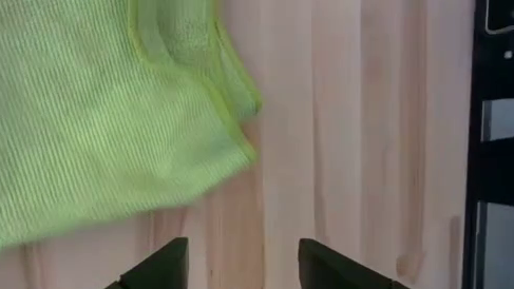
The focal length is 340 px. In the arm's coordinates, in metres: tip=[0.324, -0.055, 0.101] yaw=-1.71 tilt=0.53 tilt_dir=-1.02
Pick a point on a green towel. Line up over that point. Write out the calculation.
Green towel: pixel (81, 133)
Going straight down, the gripper lands at: (162, 222)
Error right in the picture ~ -0.044 m
Error up in the picture ~ 0.048 m
Picture right, in the arm's axes = (cos(yaw), sin(yaw)) = (cos(-1.71), sin(-1.71)) = (-0.139, -0.990)
Picture up, in the arm's axes = (-sin(yaw), cos(yaw)) = (0.990, -0.139)
Move = error right * picture right + error up * picture up = -0.044 * (-0.139, -0.990) + 0.048 * (0.990, -0.139) = (0.054, 0.037) m
Target = tip + move = (0.324, -0.055) + (0.054, 0.037) = (0.378, -0.018) m
Distance to move = sqrt(0.054**2 + 0.037**2) = 0.065 m
Lined up before the move (within 0.02 m)? 0.065 >= 0.02, so no
